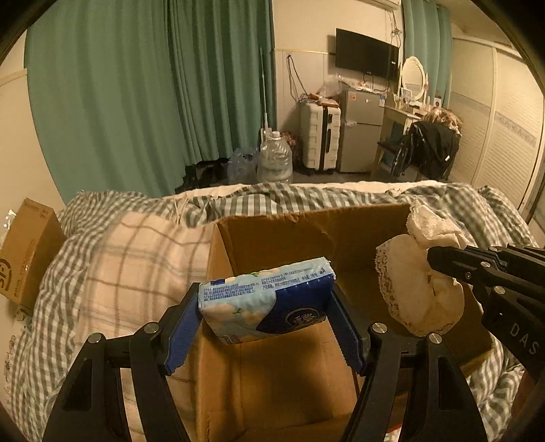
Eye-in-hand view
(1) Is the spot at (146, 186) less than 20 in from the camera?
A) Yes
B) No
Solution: B) No
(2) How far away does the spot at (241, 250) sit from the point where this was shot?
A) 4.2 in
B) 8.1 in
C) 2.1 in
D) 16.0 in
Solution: B) 8.1 in
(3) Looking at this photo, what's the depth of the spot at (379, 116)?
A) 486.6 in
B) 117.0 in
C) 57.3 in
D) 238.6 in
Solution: C) 57.3 in
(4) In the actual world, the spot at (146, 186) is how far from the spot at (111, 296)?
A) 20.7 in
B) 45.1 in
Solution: B) 45.1 in
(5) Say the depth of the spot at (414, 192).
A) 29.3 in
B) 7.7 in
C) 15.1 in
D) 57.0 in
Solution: C) 15.1 in
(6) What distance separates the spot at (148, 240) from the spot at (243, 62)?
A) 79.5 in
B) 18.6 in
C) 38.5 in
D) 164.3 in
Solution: A) 79.5 in
